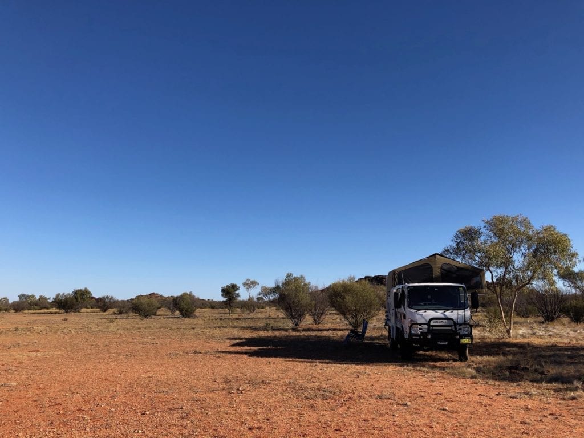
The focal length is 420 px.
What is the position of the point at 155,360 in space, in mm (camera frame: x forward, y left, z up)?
(14891, 4853, -5037)

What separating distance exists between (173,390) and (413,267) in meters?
10.5

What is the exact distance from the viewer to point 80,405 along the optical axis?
7652 mm

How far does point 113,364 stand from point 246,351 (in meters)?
5.34

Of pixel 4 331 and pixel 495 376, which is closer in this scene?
pixel 495 376

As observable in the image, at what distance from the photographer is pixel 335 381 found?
972 centimetres

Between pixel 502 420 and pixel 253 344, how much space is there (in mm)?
15050

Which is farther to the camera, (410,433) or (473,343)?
(473,343)

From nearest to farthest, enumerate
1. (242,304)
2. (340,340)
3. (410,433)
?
(410,433), (340,340), (242,304)

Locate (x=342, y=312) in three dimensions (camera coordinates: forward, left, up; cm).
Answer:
(2786, -337, -622)

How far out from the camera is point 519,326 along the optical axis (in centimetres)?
2648

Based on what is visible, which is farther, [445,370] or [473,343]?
[473,343]

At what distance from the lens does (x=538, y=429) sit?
5.89 meters

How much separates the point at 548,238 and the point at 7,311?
8752 centimetres

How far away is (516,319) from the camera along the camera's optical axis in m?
33.5

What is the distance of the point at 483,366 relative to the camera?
1205 centimetres

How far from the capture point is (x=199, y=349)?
18219mm

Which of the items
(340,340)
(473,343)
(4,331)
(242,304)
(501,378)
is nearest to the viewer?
(501,378)

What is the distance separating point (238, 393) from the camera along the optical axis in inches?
336

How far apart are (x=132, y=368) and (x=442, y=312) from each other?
9740 millimetres

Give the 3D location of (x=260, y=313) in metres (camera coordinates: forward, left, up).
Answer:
(59.09, 4.40, -13.45)

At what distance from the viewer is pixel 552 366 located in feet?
38.0

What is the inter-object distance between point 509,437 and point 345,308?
72.7 ft
